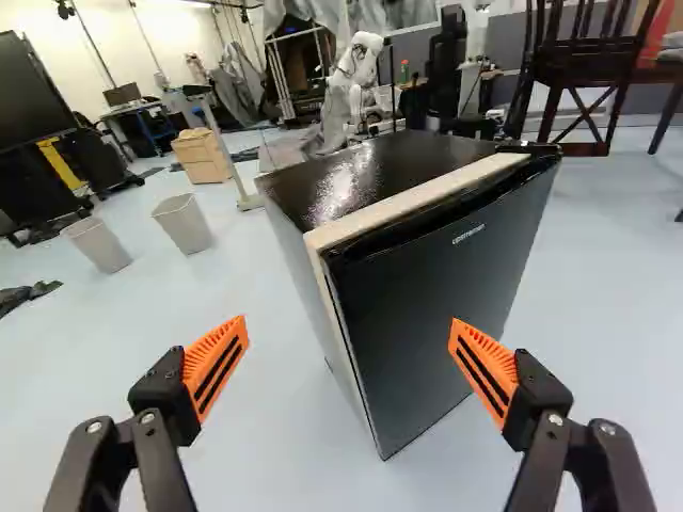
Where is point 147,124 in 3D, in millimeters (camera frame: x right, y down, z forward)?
(-4382, -3069, 5334)

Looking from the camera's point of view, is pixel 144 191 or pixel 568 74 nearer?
pixel 568 74

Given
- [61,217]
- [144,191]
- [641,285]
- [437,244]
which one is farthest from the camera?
[144,191]

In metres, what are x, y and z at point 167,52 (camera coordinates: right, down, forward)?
(-4.313, -4.997, 5.720)

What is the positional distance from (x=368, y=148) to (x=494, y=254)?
39.1 cm

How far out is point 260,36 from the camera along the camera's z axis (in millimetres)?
6712

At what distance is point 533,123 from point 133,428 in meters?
3.60

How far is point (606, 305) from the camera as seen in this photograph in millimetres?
1086

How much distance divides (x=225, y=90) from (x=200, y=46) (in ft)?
4.19

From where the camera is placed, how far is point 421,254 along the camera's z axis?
0.38 m

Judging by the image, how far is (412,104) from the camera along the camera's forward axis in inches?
99.62

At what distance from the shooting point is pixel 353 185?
0.47m

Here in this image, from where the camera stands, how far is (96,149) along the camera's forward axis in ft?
11.64

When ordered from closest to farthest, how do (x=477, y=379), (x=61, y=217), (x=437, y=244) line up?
(x=477, y=379) → (x=437, y=244) → (x=61, y=217)

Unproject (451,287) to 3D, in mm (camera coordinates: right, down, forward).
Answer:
(184, 37, 471)

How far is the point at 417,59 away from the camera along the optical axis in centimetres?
283.6

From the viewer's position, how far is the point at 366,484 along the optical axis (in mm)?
749

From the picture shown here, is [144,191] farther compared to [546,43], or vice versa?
[144,191]

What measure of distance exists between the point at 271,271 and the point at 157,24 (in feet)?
24.76

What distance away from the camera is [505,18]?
2525mm

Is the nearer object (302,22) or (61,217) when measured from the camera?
(61,217)

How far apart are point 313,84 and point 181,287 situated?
498.9cm

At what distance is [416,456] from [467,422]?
0.662ft
